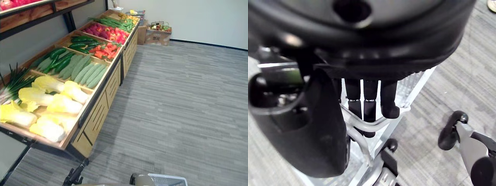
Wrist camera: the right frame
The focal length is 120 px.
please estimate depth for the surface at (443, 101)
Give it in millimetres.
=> It's about 567 mm away.
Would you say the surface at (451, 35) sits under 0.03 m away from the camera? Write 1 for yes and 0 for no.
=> 0
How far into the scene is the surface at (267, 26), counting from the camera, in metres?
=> Looks like 0.040 m.
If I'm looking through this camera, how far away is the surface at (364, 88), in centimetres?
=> Estimated at 12.3 cm.
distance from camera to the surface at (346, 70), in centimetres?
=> Around 6.3 cm.
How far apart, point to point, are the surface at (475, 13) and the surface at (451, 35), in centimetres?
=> I get 83.3 cm.
